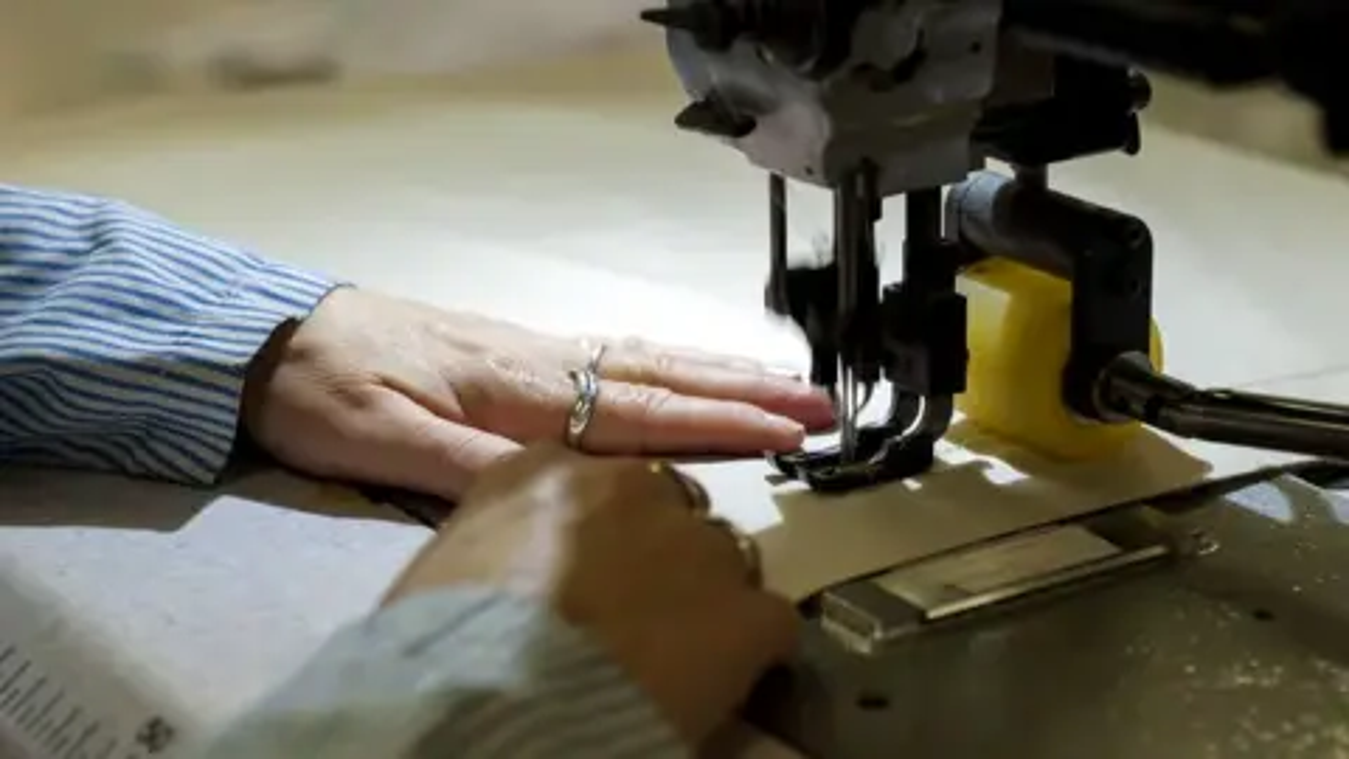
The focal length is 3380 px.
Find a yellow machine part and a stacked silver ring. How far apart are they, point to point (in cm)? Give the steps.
Yellow machine part: at (1030, 364), depth ≈ 91.9 cm
Stacked silver ring: at (583, 397), depth ≈ 93.2 cm
Offset across the image ≈ 12.2 cm
Depth offset = 93.2 - 91.9 = 1.3 cm
Straight-line distance = √(offset across the image² + depth offset²) = √(12.2² + 1.3²) = 12.3 cm
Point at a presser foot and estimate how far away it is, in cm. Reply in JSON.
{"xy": [875, 451], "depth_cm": 89.9}
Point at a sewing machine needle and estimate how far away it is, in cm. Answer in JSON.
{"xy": [847, 414], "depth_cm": 88.3}
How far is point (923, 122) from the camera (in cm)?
83.8
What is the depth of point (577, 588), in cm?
76.6
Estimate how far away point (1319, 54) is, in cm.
67.6
